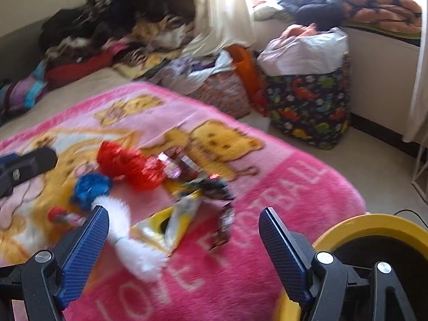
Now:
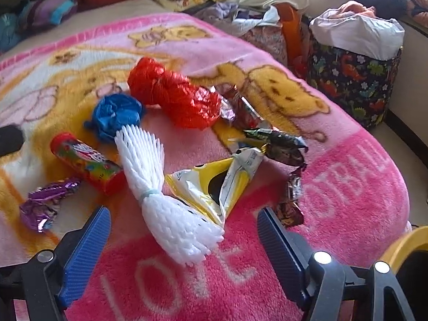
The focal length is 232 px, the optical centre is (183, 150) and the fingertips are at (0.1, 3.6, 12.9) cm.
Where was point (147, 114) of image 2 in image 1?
[115, 184]
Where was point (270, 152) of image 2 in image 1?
[206, 195]
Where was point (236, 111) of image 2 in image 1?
[182, 168]
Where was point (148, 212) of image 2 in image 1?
[120, 252]
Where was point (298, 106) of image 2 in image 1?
[234, 150]
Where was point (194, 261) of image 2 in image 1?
[155, 279]
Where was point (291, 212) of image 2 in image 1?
[223, 236]
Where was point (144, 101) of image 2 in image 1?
[111, 175]
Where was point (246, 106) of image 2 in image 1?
[186, 164]
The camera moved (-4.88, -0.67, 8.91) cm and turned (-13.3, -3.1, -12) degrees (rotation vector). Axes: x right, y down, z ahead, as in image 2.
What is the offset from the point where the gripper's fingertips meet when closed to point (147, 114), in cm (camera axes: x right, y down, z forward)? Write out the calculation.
Same point in image 1: (115, 184)
Lens distortion: too large to triangulate
Depth ≈ 29.2 cm
Right of the camera ≈ -4.6 cm
Down from the camera ≈ -4.7 cm
Offset = (right, down, depth) - fingertips = (-4.6, -4.7, 29.2) - (0.1, 3.6, 12.9) = (-4.7, -8.3, 16.3) cm
Would closing now pinch that exact spot? no
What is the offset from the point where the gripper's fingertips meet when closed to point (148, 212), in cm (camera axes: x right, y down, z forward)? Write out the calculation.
Same point in image 1: (120, 252)
Lens distortion: too large to triangulate
Depth ≈ 16.6 cm
Right of the camera ≈ -2.6 cm
Down from the camera ≈ 4.6 cm
Offset = (right, down, depth) - fingertips = (-2.6, 4.6, 16.6) - (0.1, 3.6, 12.9) = (-2.7, 1.0, 3.7) cm
Would closing now pinch that exact spot? no
